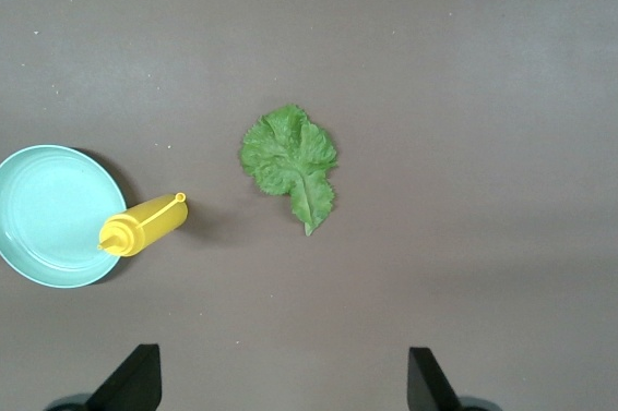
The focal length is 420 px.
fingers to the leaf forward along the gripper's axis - 39.5 cm
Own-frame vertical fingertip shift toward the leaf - up
